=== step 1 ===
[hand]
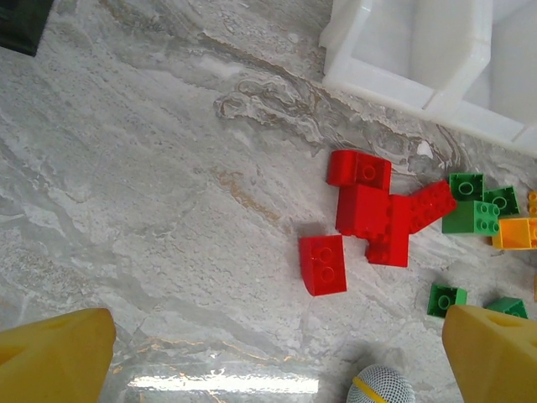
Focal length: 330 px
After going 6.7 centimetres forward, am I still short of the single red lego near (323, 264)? Yes
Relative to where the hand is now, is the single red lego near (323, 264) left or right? right
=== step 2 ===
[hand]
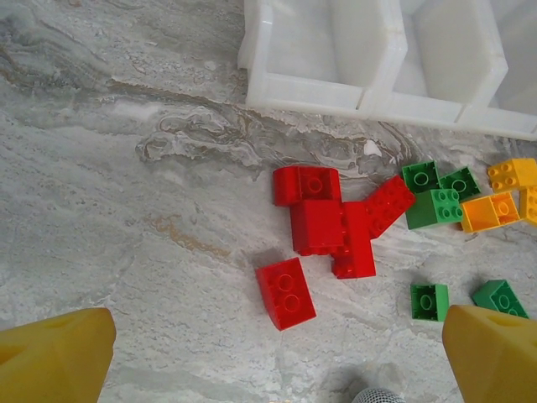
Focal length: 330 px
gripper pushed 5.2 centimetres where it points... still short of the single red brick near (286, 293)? Yes
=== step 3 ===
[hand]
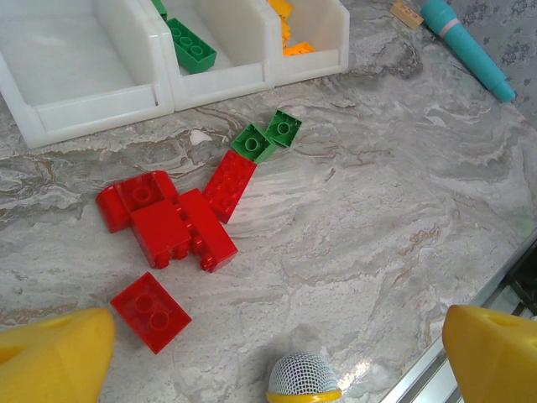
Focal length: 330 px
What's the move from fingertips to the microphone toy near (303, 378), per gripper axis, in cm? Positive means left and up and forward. (-1.9, -12.8, 7.7)
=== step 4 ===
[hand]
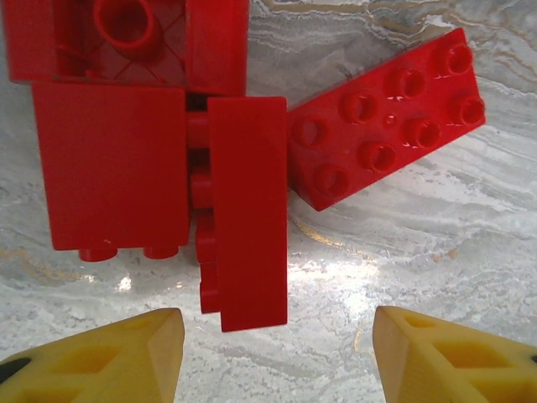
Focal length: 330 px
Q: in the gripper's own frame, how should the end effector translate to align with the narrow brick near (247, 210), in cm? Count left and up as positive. (0.8, 3.3)
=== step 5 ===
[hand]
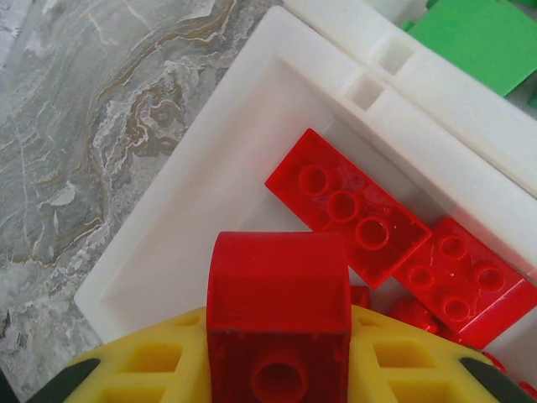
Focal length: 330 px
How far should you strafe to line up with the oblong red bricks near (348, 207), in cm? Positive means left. -2.9
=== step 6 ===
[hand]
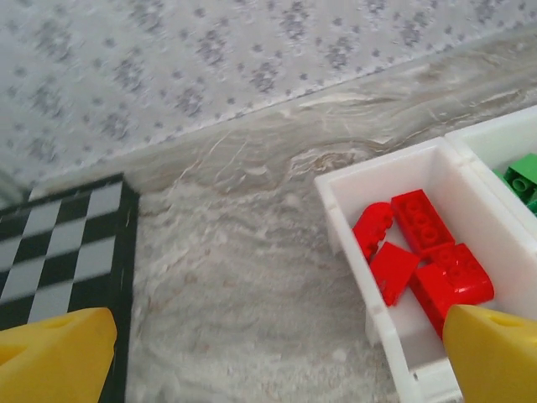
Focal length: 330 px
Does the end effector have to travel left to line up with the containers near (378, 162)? No
